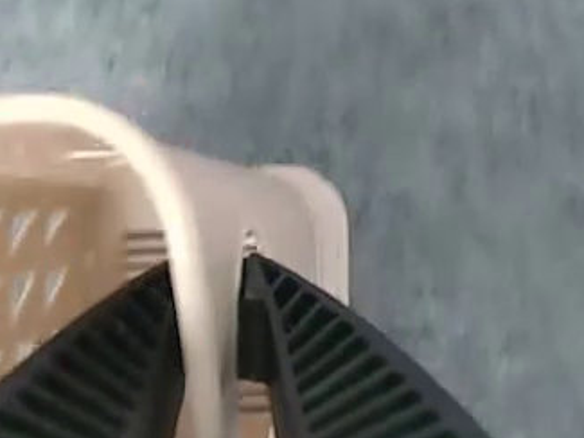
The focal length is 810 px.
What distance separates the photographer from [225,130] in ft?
0.854

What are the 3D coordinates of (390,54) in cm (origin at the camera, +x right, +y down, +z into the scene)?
(3.3, -5.4, 26.2)

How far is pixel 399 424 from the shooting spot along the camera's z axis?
0.097m

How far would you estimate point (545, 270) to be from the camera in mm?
261

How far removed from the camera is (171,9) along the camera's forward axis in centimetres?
26.1

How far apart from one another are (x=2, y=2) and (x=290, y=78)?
0.097m

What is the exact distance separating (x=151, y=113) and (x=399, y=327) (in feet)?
0.342

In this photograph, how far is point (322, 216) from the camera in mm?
253

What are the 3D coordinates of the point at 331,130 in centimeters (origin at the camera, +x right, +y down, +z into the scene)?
(1.3, -2.9, 26.1)

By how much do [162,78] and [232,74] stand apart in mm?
23

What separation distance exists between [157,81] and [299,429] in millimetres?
182

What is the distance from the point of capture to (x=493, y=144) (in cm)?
26.1

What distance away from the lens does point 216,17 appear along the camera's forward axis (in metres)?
0.261

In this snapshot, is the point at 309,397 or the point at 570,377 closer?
the point at 309,397

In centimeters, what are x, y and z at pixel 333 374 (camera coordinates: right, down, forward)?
(0.5, 2.0, 10.7)

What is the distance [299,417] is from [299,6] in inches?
7.41

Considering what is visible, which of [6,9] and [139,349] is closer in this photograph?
[139,349]

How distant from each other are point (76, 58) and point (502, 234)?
148 mm

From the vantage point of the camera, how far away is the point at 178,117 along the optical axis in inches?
10.23

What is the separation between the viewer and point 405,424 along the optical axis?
0.318ft

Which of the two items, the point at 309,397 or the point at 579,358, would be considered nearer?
the point at 309,397
